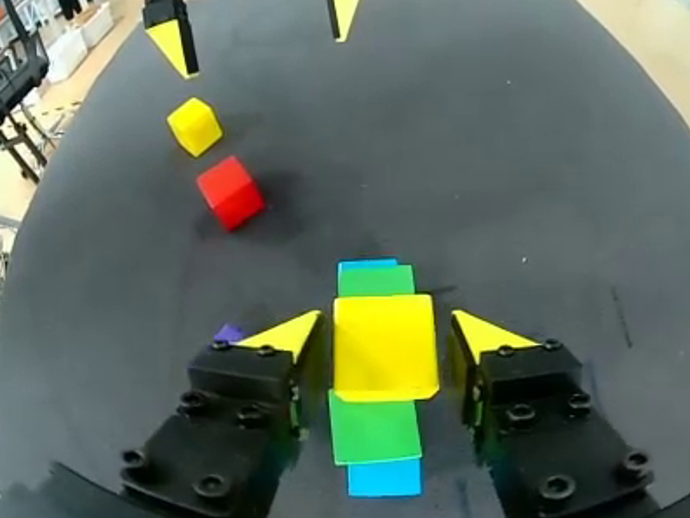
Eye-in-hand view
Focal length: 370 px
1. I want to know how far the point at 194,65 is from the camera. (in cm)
18.0 centimetres.
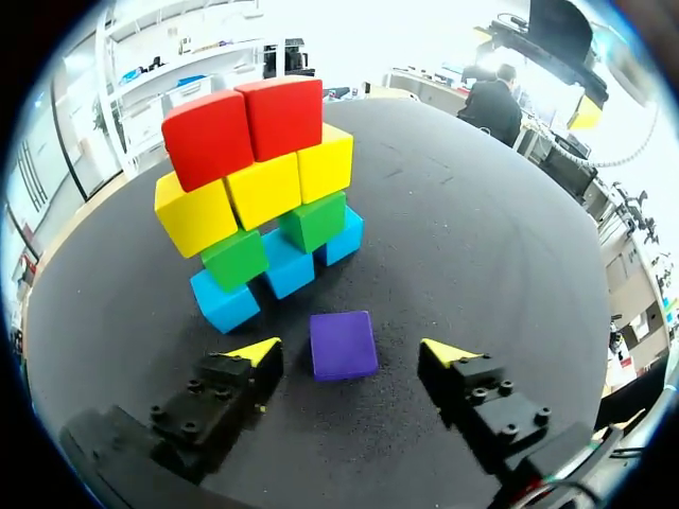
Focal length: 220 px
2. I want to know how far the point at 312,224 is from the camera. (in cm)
11.3 centimetres.
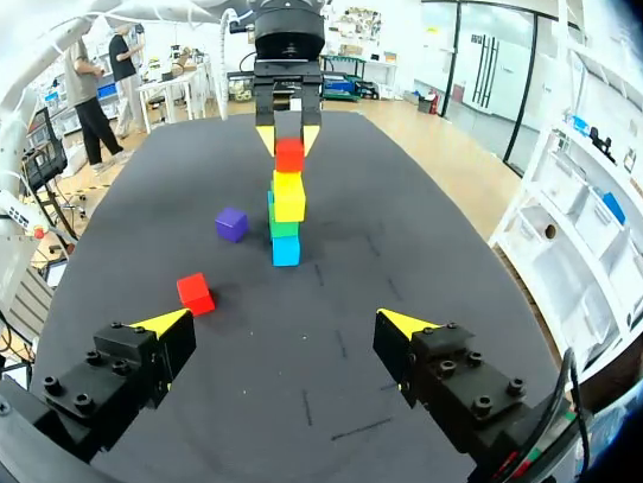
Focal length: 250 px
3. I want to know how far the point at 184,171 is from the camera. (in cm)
42.9 centimetres.
